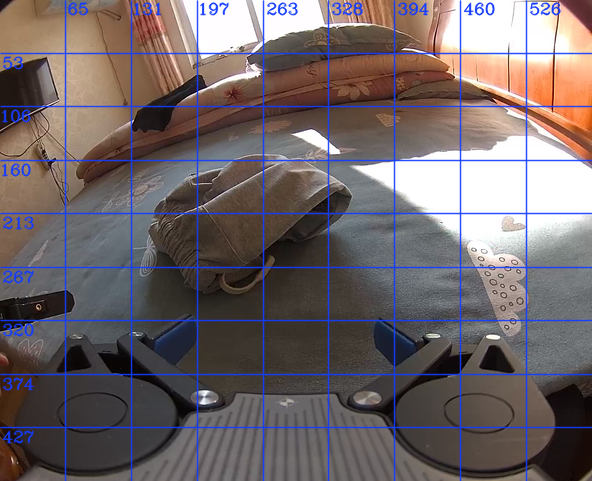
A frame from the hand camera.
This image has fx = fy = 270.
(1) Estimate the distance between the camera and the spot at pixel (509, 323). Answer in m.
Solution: Roughly 0.201 m
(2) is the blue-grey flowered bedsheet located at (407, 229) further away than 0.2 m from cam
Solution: Yes
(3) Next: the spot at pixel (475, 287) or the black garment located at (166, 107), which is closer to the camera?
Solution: The spot at pixel (475, 287)
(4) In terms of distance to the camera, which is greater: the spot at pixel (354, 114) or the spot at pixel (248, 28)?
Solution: The spot at pixel (248, 28)
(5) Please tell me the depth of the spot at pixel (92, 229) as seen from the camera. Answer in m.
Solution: Roughly 0.629 m
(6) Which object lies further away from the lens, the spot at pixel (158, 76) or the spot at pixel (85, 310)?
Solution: The spot at pixel (158, 76)
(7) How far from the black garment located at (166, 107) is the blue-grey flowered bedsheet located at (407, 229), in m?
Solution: Roughly 1.118 m
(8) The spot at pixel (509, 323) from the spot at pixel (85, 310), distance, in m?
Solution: Roughly 0.591 m
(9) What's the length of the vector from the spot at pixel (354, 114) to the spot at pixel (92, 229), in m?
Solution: Roughly 0.862 m
